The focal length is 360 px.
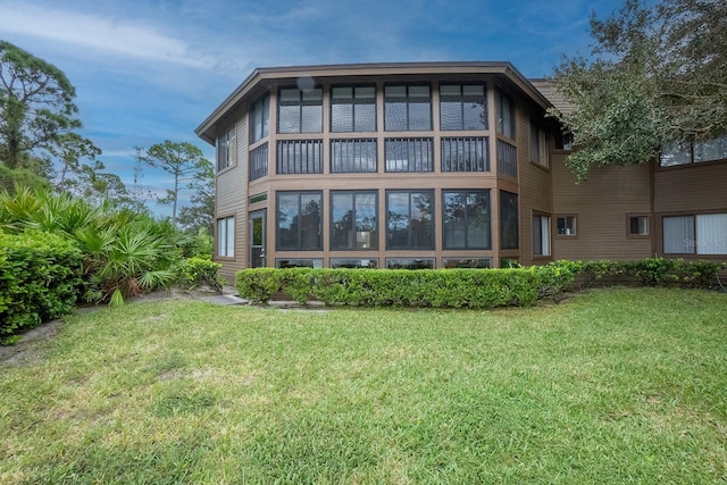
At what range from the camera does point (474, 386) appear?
3.54 metres

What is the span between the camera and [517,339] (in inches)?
211

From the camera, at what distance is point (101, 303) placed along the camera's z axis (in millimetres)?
7488

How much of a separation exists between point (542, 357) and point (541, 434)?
6.68ft

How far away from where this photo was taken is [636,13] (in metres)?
8.52

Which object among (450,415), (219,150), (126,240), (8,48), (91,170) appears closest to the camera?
(450,415)

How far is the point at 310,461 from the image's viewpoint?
2.40 m

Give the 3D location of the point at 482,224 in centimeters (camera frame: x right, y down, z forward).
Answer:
(327, -50, 980)

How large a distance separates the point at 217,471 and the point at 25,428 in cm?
183

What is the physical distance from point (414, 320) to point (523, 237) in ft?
19.6

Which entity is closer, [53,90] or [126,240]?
[126,240]

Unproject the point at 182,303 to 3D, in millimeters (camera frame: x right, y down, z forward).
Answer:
(-3895, 1319, 7652)

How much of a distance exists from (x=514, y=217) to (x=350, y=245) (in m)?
4.96

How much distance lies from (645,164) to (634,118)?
6419 millimetres

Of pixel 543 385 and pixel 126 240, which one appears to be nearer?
pixel 543 385

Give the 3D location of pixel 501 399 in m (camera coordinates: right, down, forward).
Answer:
(1.26, 1.44, 3.26)

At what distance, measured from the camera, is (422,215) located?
9.81m

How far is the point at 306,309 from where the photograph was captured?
7793 mm

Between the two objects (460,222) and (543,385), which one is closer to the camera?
(543,385)

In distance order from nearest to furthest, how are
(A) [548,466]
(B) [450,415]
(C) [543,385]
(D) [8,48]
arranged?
1. (A) [548,466]
2. (B) [450,415]
3. (C) [543,385]
4. (D) [8,48]

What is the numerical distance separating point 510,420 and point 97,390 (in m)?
3.89

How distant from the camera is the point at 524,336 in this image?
5.51 meters

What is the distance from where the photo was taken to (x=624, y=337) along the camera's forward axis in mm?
5492
